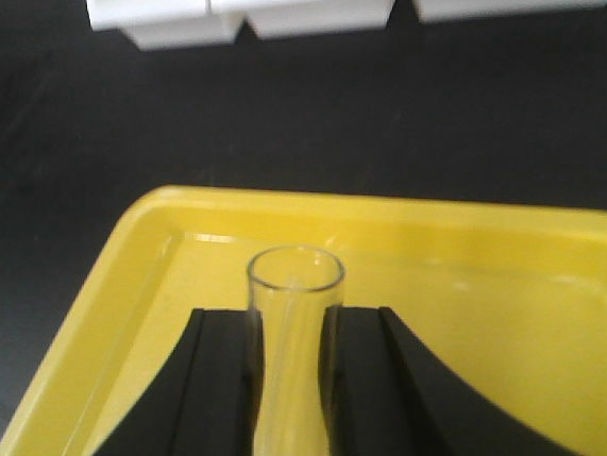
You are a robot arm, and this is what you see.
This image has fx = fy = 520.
Which of point column 433, row 193 or point column 592, row 432 is the shorter distance from the camera? Answer in a sentence.
Pretty sure it's point column 592, row 432.
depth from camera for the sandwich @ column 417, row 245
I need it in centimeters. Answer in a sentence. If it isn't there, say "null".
null
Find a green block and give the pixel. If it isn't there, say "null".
null
distance camera the yellow tray @ column 459, row 288
I need it in centimeters. Tell me briefly. If it isn't there, say "null".
Depth: 28.5 cm.
From the camera, how far is point column 161, row 103 in centimeters? Tell me briefly.
Around 50.6 cm.
